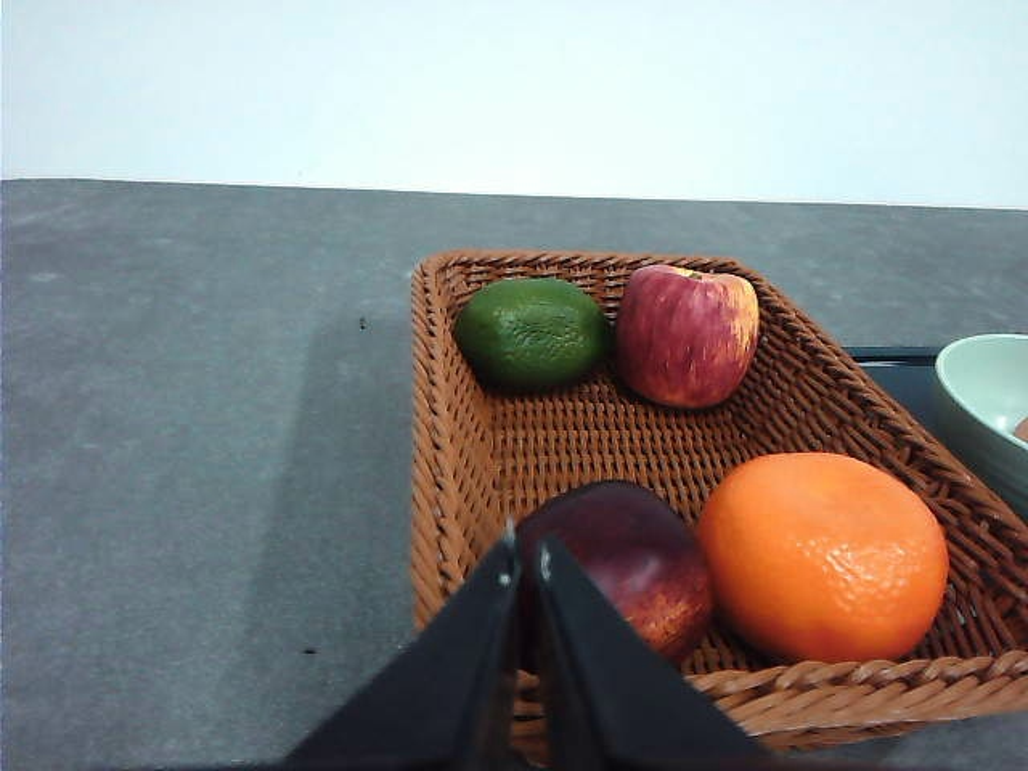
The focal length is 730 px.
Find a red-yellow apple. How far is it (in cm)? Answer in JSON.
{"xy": [689, 333], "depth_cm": 34.4}
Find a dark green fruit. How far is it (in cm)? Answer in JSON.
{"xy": [530, 333], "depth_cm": 35.5}
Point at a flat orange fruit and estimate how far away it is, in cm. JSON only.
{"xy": [823, 556], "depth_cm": 21.7}
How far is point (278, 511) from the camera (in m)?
0.311
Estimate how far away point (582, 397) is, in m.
0.387
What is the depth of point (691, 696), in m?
0.079
